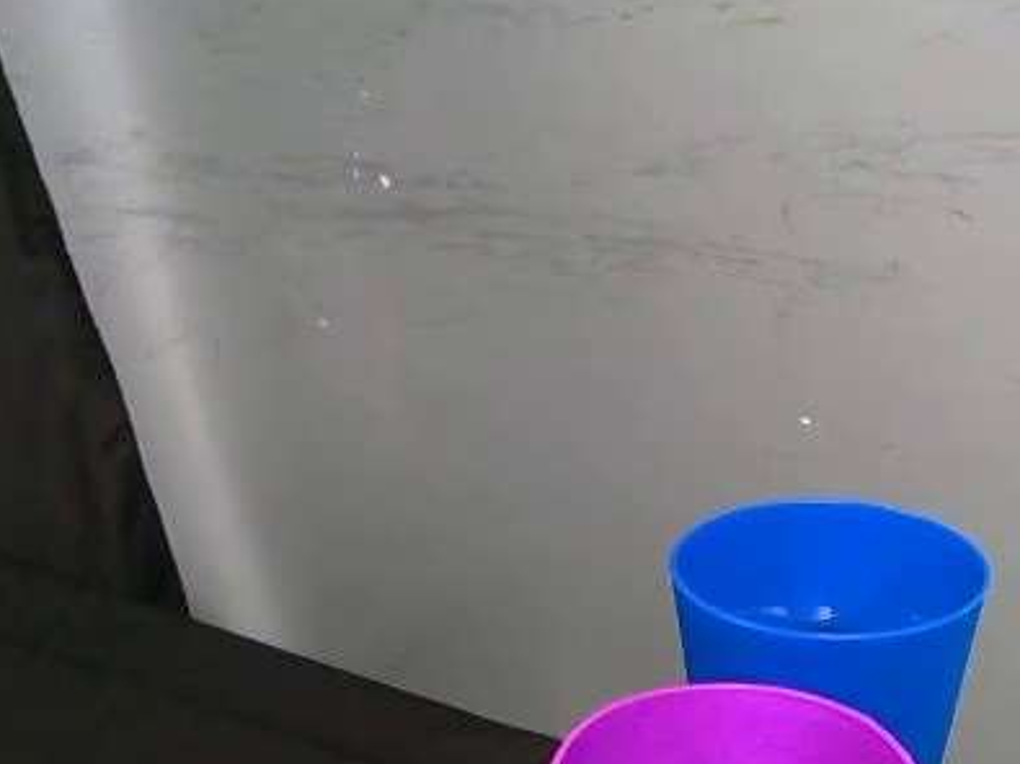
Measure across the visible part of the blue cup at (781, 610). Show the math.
Actual size: about 6.1 cm
Endpoints: (668, 580), (970, 661)
Size in pixels = sqrt((970 - 668)^2 + (661 - 580)^2) = 313 px
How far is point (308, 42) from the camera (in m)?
0.71
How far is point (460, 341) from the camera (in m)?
0.76
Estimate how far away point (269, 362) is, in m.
0.86
